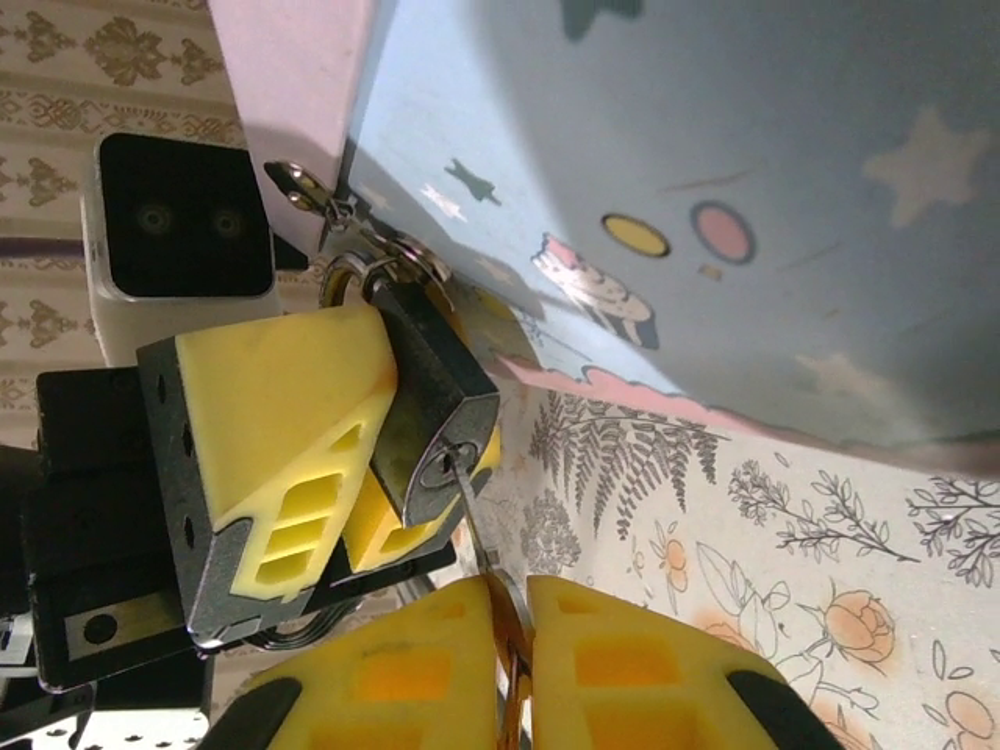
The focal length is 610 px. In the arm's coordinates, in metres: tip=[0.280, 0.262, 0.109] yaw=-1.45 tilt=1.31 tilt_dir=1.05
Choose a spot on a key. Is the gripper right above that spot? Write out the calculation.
Key: pixel (503, 613)
Where the gripper would land: (955, 567)
Gap right in the picture ≈ 0.012 m, after correcting for the viewing angle (in raw pixels, the point is left of the landing spot)
Gap up in the picture ≈ 0.002 m
Picture right, in the arm's axes = (cos(yaw), sin(yaw)) = (cos(-1.45), sin(-1.45)) = (0.121, -0.993)
Picture up, in the arm's axes = (-sin(yaw), cos(yaw)) = (0.993, 0.121)
Move = gap right · picture right + gap up · picture up = 0.012 · (0.121, -0.993) + 0.002 · (0.993, 0.121) = (0.003, -0.012) m
Goal = tip + move = (0.280, 0.262) + (0.003, -0.012) = (0.283, 0.250) m
Length of the move = √(0.003² + (-0.012)²) = 0.012 m
Lined up (within 0.02 m)? 0.012 < 0.02, so yes
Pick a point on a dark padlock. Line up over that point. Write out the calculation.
Dark padlock: pixel (425, 410)
Where the gripper would land: (955, 567)
Gap right in the picture ≈ 0.001 m
Gap up in the picture ≈ 0.030 m
Picture right, in the arm's axes = (cos(yaw), sin(yaw)) = (cos(-1.45), sin(-1.45)) = (0.121, -0.993)
Picture up, in the arm's axes = (-sin(yaw), cos(yaw)) = (0.993, 0.121)
Move = gap right · picture right + gap up · picture up = 0.001 · (0.121, -0.993) + 0.030 · (0.993, 0.121) = (0.030, 0.003) m
Goal = tip + move = (0.280, 0.262) + (0.030, 0.003) = (0.310, 0.265) m
Length of the move = √(0.030² + 0.003²) = 0.030 m
Lined up before the move (within 0.02 m)? 0.030 ≥ 0.02, so no
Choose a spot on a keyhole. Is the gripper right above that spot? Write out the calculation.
Keyhole: pixel (449, 461)
Where the gripper would land: (955, 567)
Gap right in the picture ≈ -0.007 m
Gap up in the picture ≈ 0.023 m
Picture right, in the arm's axes = (cos(yaw), sin(yaw)) = (cos(-1.45), sin(-1.45)) = (0.121, -0.993)
Picture up, in the arm's axes = (-sin(yaw), cos(yaw)) = (0.993, 0.121)
Move = gap right · picture right + gap up · picture up = -0.007 · (0.121, -0.993) + 0.023 · (0.993, 0.121) = (0.022, 0.010) m
Goal = tip + move = (0.280, 0.262) + (0.022, 0.010) = (0.302, 0.272) m
Length of the move = √(0.022² + 0.010²) = 0.024 m
Lined up (within 0.02 m)? 0.024 ≥ 0.02, so no
